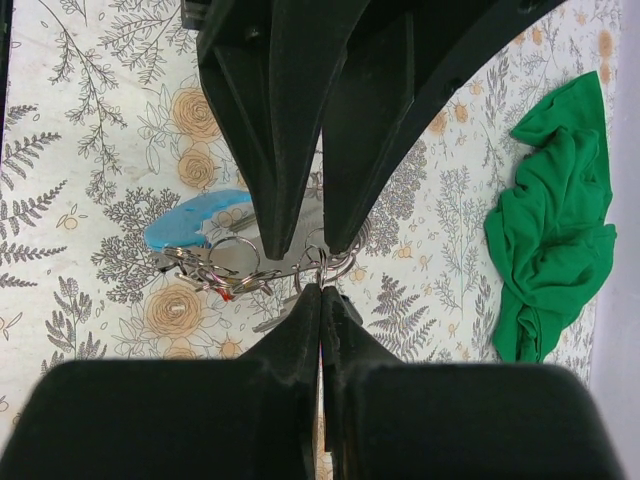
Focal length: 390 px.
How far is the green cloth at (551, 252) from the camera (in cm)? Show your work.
Real size ≈ 29.3 cm
Opposite edges: (541, 100), (558, 339)
Apparent size = √((558 − 541)² + (339 − 100)²) = 240 px
Distance = focal length × real size / apparent size = 390 × 29.3 / 240 = 47.6 cm
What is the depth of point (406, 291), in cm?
39.1
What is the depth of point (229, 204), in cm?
28.9
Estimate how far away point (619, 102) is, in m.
0.58
